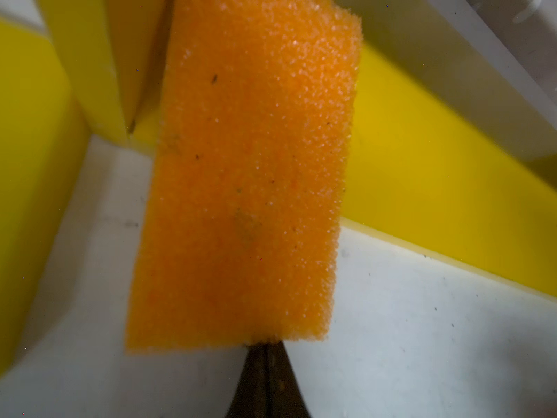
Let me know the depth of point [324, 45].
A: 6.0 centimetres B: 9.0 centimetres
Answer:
B: 9.0 centimetres
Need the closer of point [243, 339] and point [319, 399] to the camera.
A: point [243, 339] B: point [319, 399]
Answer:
A: point [243, 339]
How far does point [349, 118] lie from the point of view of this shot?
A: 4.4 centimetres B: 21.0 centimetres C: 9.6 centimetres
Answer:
C: 9.6 centimetres
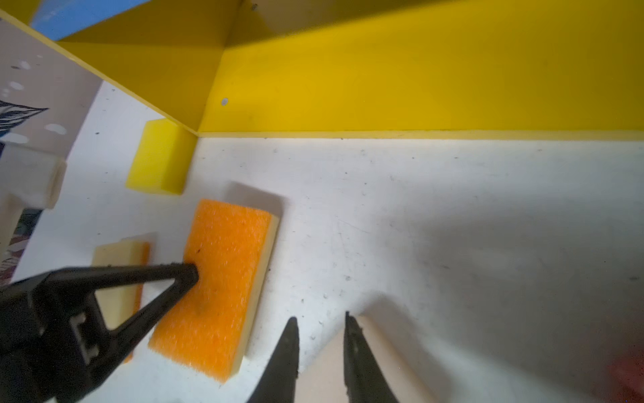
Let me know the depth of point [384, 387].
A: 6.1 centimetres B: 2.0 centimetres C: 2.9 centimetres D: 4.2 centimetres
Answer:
A: 6.1 centimetres
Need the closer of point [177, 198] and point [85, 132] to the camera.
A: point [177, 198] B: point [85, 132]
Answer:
A: point [177, 198]
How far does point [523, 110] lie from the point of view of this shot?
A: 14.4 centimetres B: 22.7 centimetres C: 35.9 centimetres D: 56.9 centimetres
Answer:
A: 14.4 centimetres
